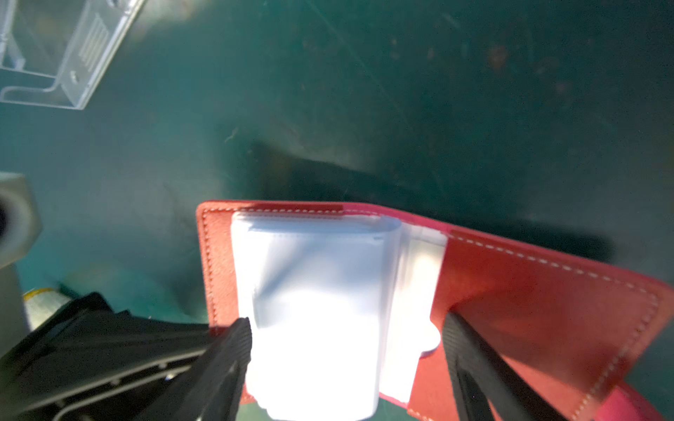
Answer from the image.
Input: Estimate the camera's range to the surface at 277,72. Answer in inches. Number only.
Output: 3.9
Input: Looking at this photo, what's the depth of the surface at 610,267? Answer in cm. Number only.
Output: 7.4
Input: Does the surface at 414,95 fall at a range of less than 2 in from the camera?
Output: no
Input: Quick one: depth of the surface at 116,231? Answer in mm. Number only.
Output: 187
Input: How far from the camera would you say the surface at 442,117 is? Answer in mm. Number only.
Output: 82
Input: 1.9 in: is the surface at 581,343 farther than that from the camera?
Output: yes
